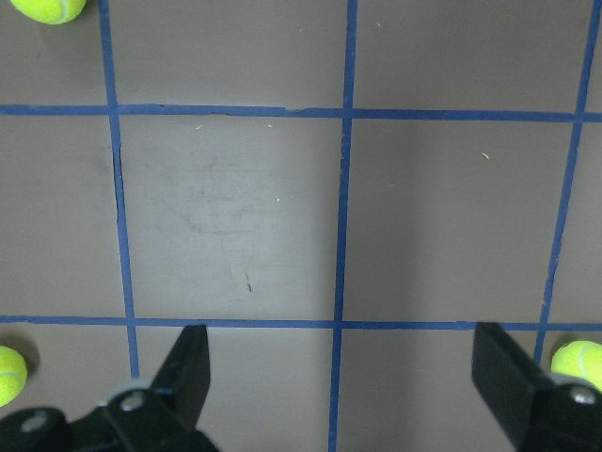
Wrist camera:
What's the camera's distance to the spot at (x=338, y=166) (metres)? roughly 0.464 m
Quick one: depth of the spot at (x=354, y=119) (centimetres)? roughly 45.2 cm
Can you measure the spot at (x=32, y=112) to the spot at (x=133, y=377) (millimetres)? roughly 316 mm
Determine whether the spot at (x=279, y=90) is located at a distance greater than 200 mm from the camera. yes
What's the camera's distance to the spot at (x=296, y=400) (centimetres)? roughly 53.7 cm
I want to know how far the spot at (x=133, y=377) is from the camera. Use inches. roughly 20.7 in
